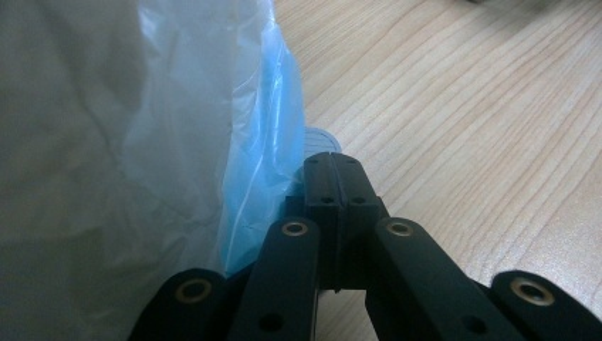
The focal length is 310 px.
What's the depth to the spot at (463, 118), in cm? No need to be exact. 15 centimetres.
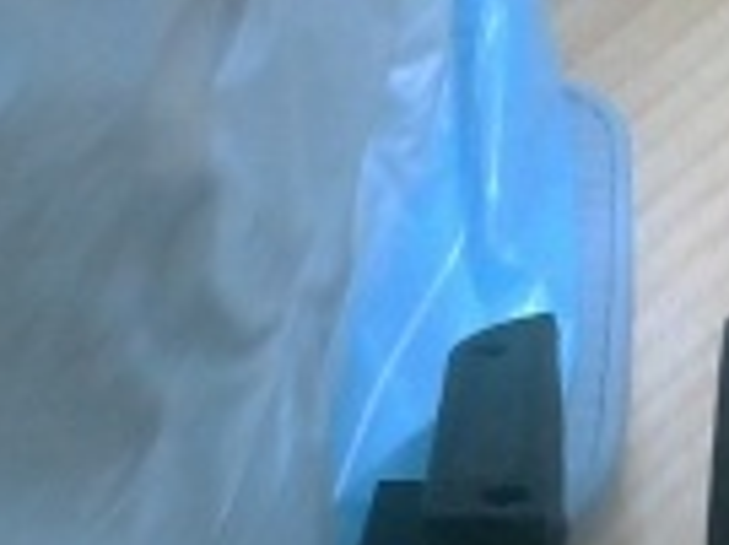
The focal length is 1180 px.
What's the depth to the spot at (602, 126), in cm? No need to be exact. 19 centimetres.
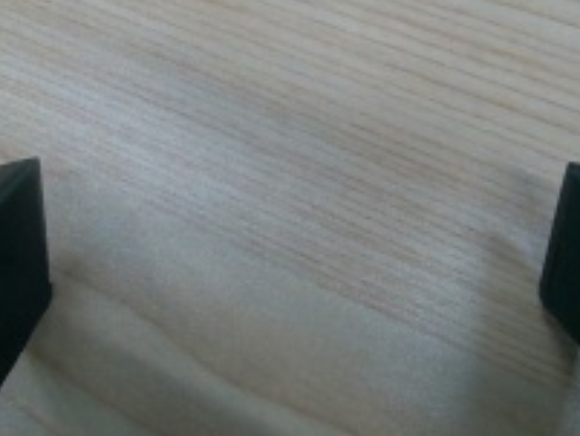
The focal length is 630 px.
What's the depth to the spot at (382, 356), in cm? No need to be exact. 10 centimetres.
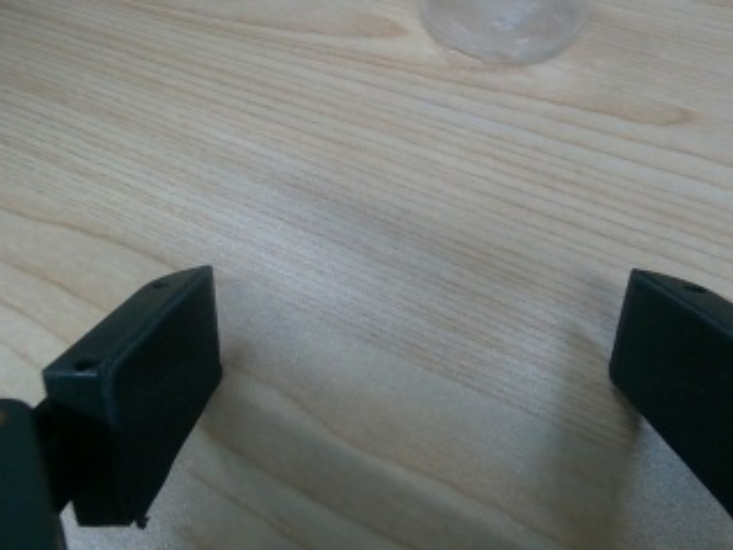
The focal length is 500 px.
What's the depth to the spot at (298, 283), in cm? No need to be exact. 11 centimetres.
